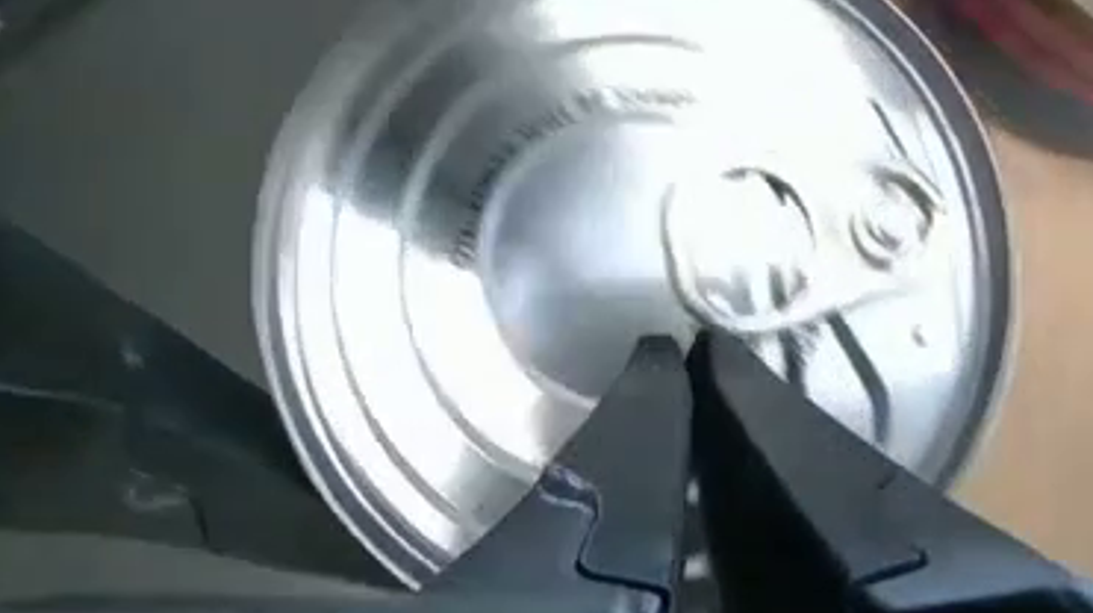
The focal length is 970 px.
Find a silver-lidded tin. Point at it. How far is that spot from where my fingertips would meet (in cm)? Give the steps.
Where the fingertips would meet: pixel (712, 404), depth ≈ 10.9 cm
Silver-lidded tin: pixel (640, 51), depth ≈ 11.8 cm
Forward = object depth - fingertip depth = 11.8 - 10.9 = 0.9 cm
Right of the fingertips ≈ -0.8 cm
Down from the fingertips ≈ -4.1 cm
Distance = √(forward² + right² + down²) = √(0.9² + (-0.8)² + (-4.1)²) = 4.3 cm
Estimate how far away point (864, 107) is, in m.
0.119
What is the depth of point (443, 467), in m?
0.110
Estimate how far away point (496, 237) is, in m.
0.115
